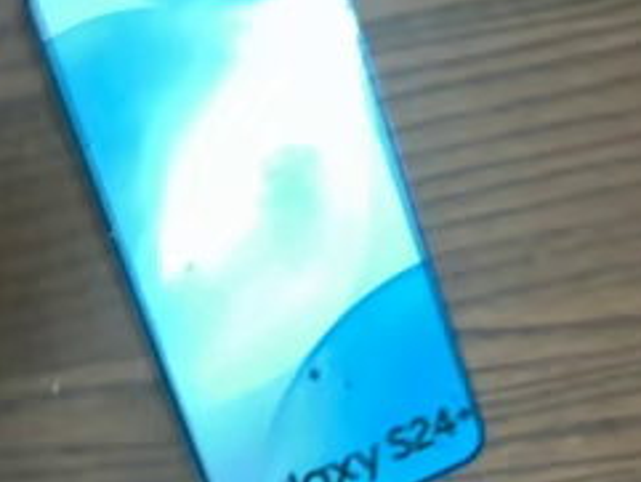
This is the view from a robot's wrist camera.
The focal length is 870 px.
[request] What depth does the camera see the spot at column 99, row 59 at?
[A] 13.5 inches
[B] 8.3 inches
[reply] [B]
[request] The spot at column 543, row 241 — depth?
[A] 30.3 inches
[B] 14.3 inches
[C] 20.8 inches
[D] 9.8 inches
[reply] [D]
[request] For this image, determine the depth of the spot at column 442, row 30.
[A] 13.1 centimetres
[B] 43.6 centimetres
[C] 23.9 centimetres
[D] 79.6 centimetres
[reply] [C]
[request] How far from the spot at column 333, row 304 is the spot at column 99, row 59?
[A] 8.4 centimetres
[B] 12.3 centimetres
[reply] [A]
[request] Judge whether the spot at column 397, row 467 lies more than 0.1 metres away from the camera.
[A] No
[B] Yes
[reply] [B]
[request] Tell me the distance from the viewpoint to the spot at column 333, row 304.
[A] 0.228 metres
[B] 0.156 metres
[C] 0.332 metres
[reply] [A]
